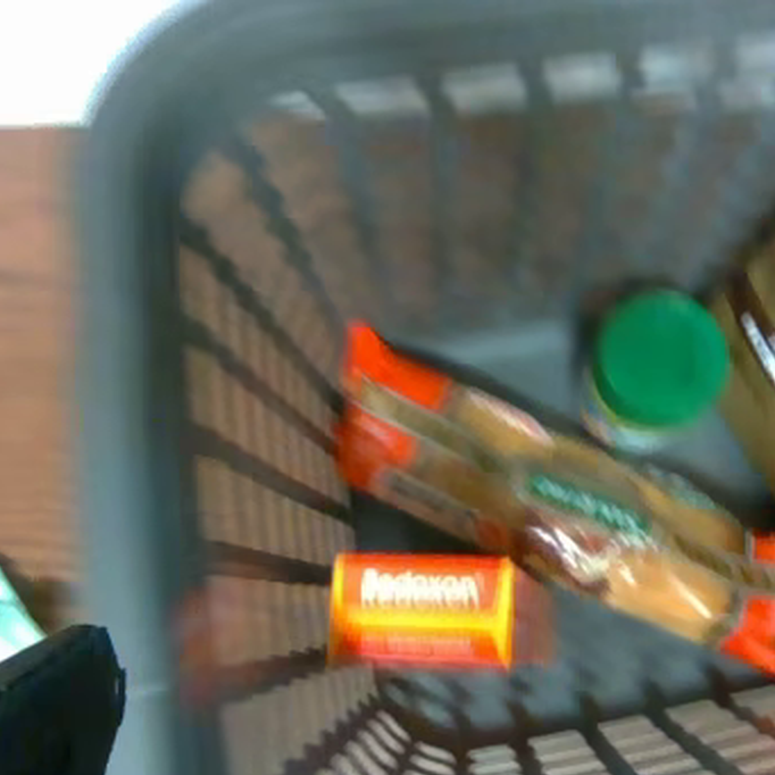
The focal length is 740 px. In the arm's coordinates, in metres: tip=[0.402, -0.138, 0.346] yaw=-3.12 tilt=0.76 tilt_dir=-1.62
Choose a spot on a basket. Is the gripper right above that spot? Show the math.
Basket: pixel (412, 167)
Where the gripper would land: (435, 648)
Error right in the image ≈ -0.016 m
Error up in the image ≈ 0.182 m
Image right, in the arm's axes = (cos(yaw), sin(yaw)) = (cos(-3.12), sin(-3.12)) = (-1.000, -0.022)
Image up, in the arm's axes = (-sin(yaw), cos(yaw)) = (0.022, -1.000)
Move = error right × image right + error up × image up = -0.016 × (-1.000, -0.022) + 0.182 × (0.022, -1.000) = (0.020, -0.182) m
Goal = tip + move = (0.402, -0.138) + (0.020, -0.182) = (0.422, -0.320) m
Length of the move = √(0.020² + (-0.182)²) = 0.183 m
Lined up (within 0.02 m)? 0.183 ≥ 0.02, so no
